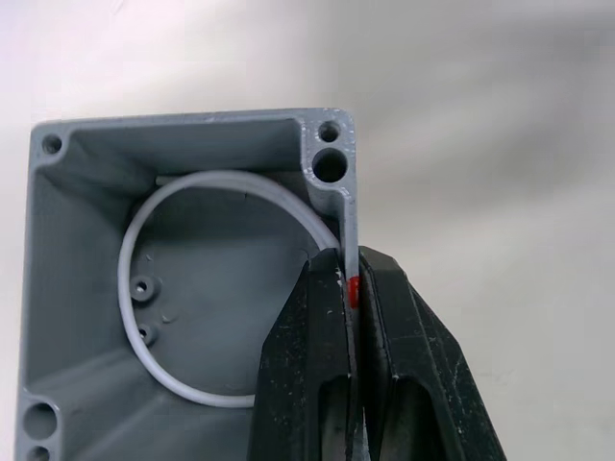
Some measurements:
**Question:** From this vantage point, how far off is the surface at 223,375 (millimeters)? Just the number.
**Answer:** 110

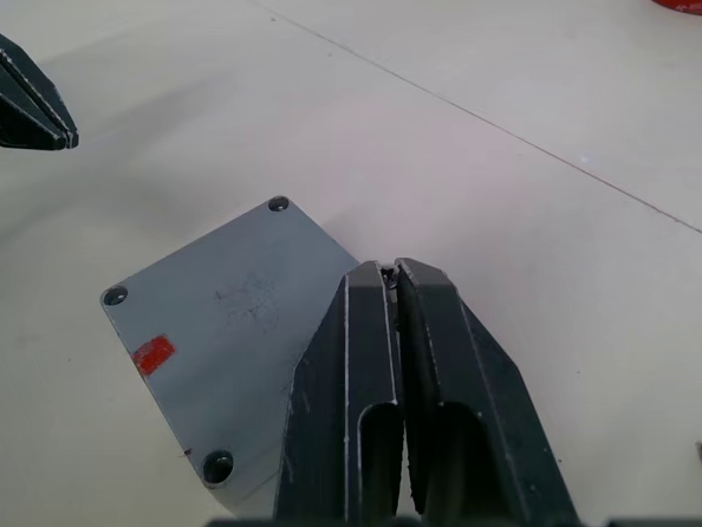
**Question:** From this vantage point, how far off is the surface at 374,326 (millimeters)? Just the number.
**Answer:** 72

